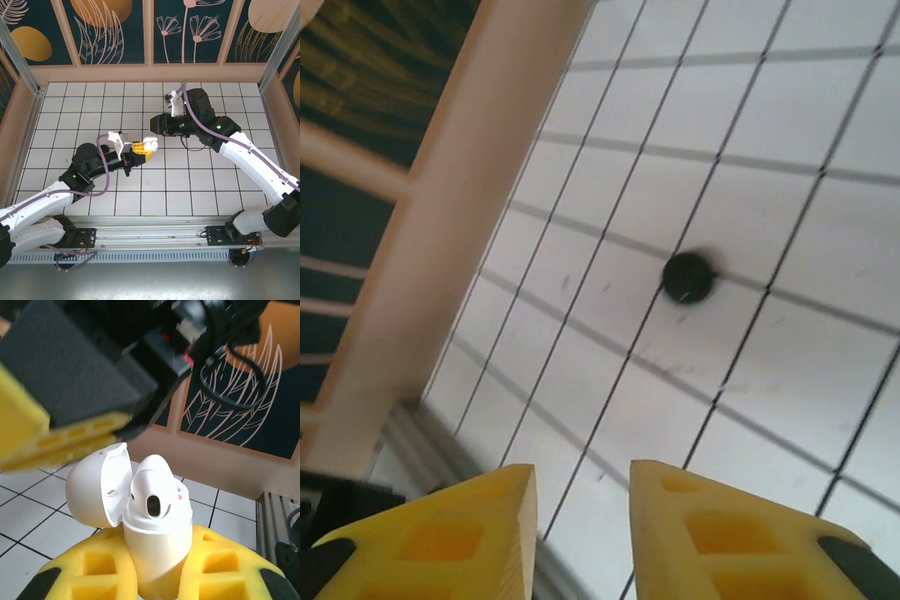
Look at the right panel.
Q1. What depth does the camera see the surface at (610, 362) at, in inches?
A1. 18.9 in.

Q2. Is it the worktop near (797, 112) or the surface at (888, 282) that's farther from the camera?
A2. The worktop near (797, 112).

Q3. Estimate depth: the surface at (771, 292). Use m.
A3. 0.394 m.

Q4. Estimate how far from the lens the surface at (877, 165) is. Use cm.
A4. 36.7 cm.

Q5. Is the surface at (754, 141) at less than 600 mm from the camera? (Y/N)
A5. Y.

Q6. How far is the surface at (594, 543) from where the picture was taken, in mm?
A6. 436 mm.

